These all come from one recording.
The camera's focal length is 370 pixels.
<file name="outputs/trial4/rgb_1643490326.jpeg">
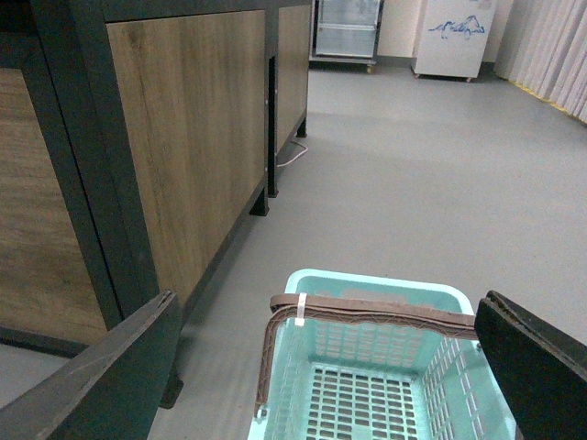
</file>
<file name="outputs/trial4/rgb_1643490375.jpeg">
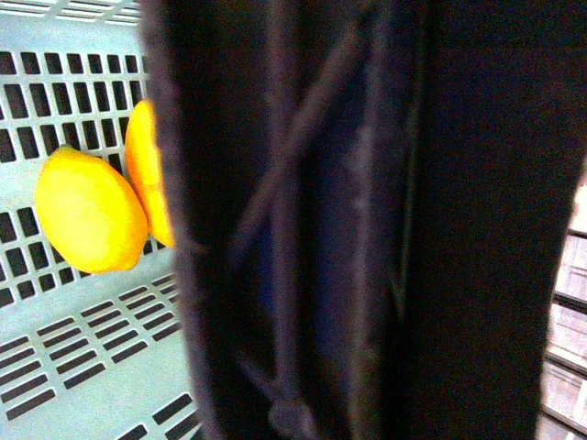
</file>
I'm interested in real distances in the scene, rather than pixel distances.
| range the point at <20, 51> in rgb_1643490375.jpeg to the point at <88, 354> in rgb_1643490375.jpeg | 19.6 cm |
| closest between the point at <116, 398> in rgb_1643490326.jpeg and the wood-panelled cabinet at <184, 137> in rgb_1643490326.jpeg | the point at <116, 398> in rgb_1643490326.jpeg |
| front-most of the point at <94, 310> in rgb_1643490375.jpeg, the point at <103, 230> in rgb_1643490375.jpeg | the point at <103, 230> in rgb_1643490375.jpeg |
